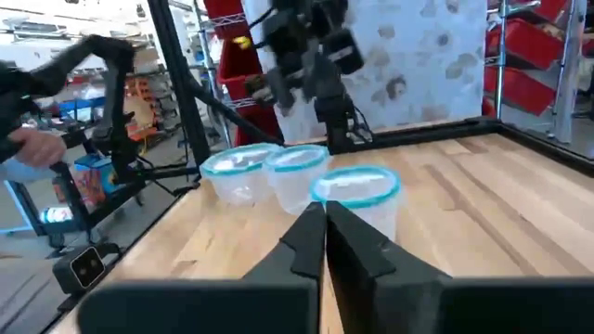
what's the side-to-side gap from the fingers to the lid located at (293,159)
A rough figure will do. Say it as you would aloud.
Left: nineteen millimetres
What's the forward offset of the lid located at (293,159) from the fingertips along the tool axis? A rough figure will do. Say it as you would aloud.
Three hundred seventy-six millimetres
